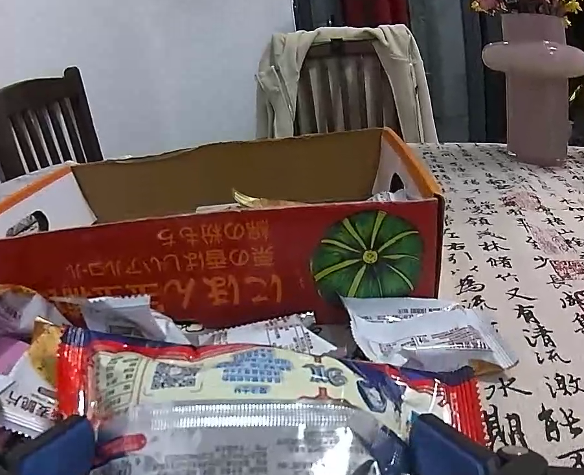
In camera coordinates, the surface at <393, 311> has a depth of 0.236 m.
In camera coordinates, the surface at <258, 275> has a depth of 0.249 m.
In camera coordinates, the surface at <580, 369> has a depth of 0.201 m.
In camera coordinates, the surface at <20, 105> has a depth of 0.985 m.
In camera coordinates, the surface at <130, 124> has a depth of 1.602 m.
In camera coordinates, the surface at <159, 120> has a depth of 1.867 m.
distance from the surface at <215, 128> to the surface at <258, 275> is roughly 1.809 m
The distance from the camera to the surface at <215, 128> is 1.970 m.
